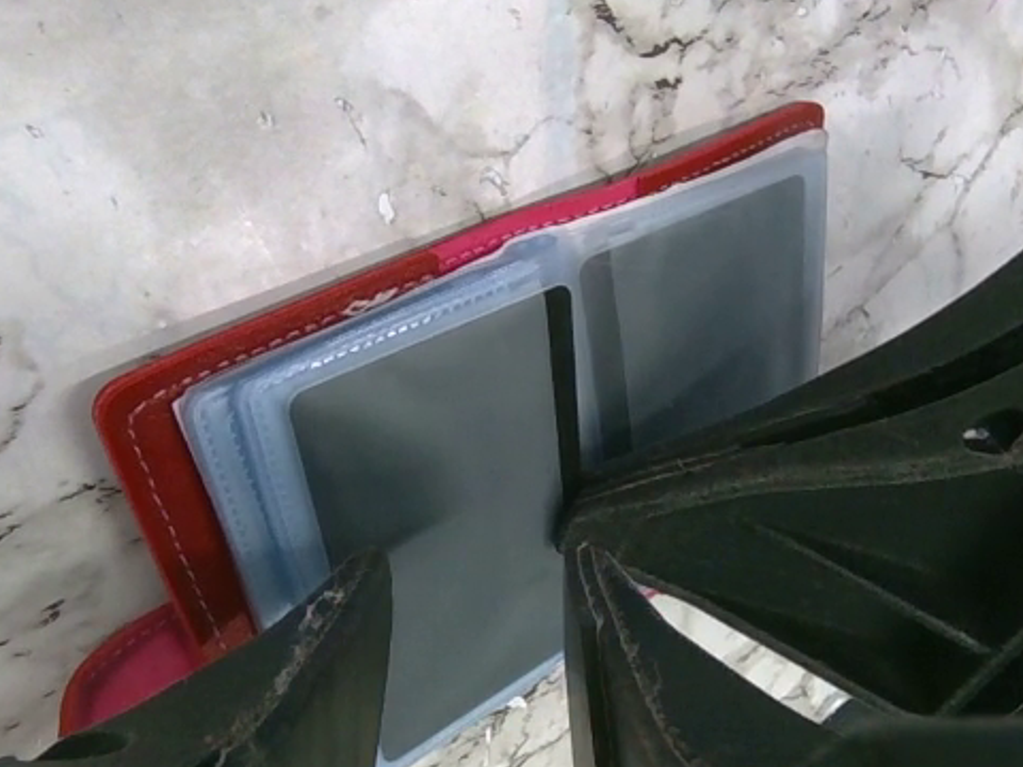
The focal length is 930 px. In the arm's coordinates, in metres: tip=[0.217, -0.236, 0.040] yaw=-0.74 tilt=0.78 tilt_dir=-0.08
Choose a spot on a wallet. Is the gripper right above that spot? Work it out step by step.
Wallet: at (382, 418)
Going straight down, the gripper lands at: (414, 520)
Gap right in the picture ≈ -0.005 m
Gap up in the picture ≈ 0.021 m
Picture right, in the arm's axes = (cos(yaw), sin(yaw)) = (cos(-0.74), sin(-0.74)) = (0.738, -0.674)
Picture up, in the arm's axes = (-sin(yaw), cos(yaw)) = (0.674, 0.738)
Move = gap right * picture right + gap up * picture up = -0.005 * (0.738, -0.674) + 0.021 * (0.674, 0.738) = (0.010, 0.019) m
Goal = tip + move = (0.217, -0.236) + (0.010, 0.019) = (0.227, -0.217) m
Length of the move = sqrt(0.010^2 + 0.019^2) = 0.021 m
Lined up (within 0.02 m)? 0.021 >= 0.02, so no
